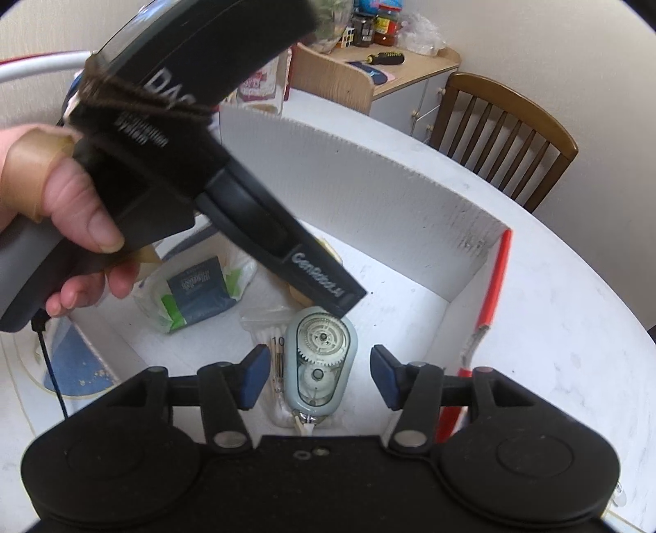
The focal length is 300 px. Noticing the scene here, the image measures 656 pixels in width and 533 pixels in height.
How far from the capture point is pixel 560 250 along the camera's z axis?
0.331 m

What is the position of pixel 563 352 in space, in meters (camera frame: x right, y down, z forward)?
(0.267, 0.080, 0.251)

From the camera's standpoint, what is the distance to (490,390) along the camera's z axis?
7.4 centimetres

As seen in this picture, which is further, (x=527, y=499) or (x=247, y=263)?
(x=247, y=263)

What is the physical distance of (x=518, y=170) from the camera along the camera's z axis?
805 millimetres

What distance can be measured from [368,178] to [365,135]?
233mm

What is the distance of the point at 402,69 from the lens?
56.6cm

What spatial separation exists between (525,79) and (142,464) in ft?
3.589

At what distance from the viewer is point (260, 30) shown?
0.064m

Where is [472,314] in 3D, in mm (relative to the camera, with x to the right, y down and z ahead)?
(93, 22, 172)

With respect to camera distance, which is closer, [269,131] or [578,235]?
[269,131]

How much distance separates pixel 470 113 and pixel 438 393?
1011 millimetres

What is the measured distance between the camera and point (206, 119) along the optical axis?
74 mm

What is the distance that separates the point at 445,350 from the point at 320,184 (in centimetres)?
17.0

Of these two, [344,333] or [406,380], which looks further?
[344,333]

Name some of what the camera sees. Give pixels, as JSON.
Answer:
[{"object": "clear packet", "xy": [269, 334]}]

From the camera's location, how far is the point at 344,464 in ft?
0.166

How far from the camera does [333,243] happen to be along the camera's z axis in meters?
0.294
